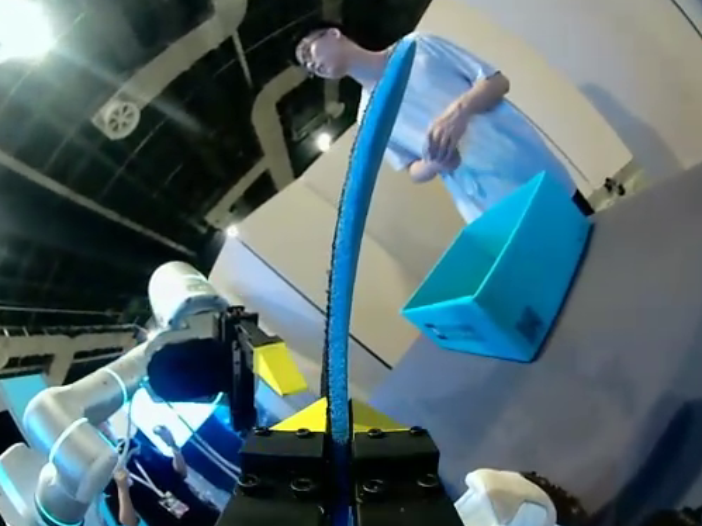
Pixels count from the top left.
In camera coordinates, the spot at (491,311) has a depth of 0.361 m.
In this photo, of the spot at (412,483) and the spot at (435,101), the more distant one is the spot at (435,101).
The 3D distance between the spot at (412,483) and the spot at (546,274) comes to 0.432 m.
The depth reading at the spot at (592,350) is 0.257 m.
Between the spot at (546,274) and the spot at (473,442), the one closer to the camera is the spot at (473,442).
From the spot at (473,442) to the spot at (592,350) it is 0.205 m.
